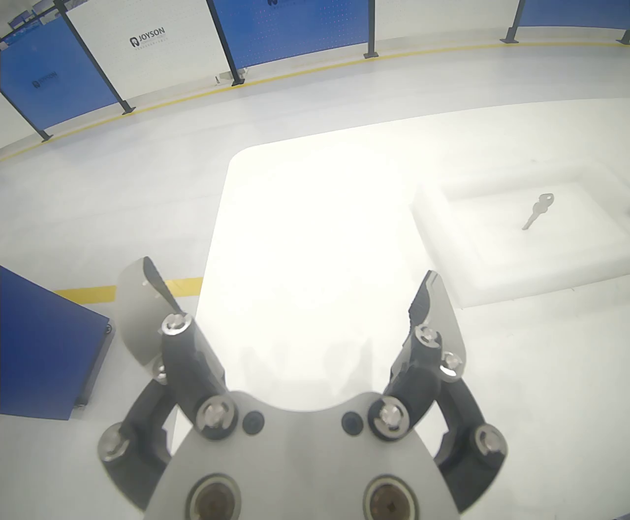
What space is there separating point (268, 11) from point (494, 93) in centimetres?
213.3

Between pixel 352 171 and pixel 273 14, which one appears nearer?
pixel 352 171

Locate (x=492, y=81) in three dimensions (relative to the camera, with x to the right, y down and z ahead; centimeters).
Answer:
(146.5, -140.0, 170.2)

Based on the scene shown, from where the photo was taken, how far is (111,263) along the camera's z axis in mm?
1387

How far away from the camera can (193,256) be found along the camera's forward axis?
4.209 feet

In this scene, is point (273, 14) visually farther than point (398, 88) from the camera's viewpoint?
Yes

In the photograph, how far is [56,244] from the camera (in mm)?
1600

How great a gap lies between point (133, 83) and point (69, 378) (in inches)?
124.79

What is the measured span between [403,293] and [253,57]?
315.0 cm

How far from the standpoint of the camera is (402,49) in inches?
90.88

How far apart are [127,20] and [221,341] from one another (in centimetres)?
343.6

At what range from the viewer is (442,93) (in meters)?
1.72

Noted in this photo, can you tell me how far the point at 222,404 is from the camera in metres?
0.06

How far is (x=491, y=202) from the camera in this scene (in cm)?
30.4

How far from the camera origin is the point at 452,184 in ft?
0.99

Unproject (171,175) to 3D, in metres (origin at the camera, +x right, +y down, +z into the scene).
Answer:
(-1.039, -0.657, 1.785)
